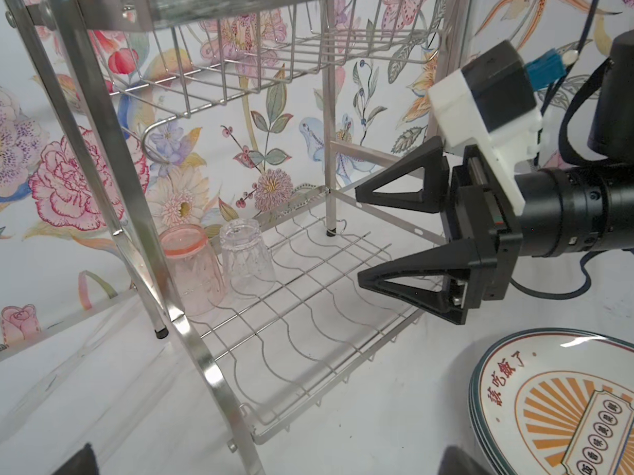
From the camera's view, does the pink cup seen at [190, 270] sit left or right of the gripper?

Left.

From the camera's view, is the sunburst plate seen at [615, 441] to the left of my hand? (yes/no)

No.

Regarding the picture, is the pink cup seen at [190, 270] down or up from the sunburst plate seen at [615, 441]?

Up.

